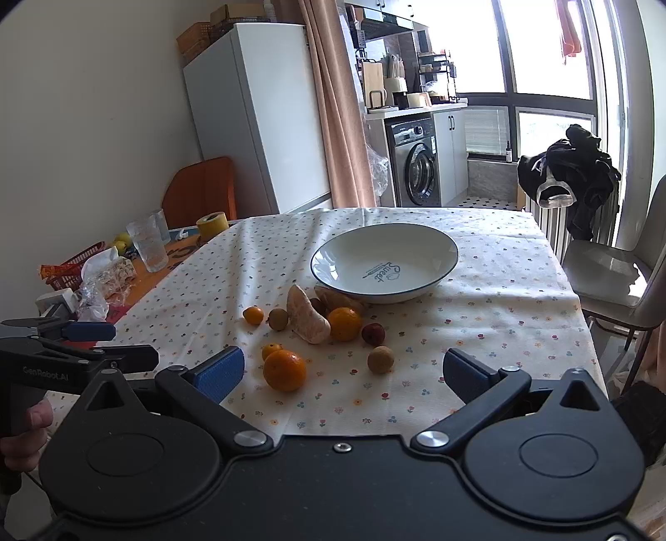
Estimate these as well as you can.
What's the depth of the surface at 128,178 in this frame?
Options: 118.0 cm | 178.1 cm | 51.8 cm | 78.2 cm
118.0 cm
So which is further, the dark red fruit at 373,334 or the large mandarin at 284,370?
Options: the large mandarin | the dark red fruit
the dark red fruit
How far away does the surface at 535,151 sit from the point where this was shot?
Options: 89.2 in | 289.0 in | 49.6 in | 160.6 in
89.2 in
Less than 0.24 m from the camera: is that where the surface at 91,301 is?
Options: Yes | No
No
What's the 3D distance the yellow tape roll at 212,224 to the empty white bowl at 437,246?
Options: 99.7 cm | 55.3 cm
55.3 cm
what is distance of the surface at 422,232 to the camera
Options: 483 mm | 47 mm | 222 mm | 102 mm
483 mm
